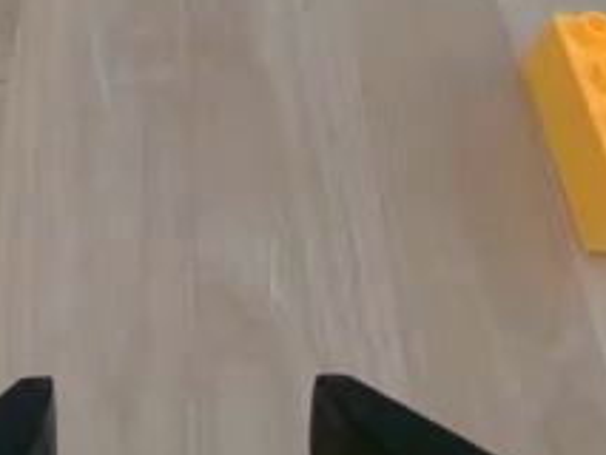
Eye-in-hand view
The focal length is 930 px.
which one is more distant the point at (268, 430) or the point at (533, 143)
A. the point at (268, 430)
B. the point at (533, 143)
B. the point at (533, 143)

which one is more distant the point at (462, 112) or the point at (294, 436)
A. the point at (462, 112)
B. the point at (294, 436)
A. the point at (462, 112)

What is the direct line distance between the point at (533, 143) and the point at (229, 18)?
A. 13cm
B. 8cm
B. 8cm

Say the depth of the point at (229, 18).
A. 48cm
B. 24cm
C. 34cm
B. 24cm

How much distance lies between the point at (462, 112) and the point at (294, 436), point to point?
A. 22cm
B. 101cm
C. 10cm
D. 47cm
C. 10cm

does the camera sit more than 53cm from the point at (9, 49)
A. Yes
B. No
B. No

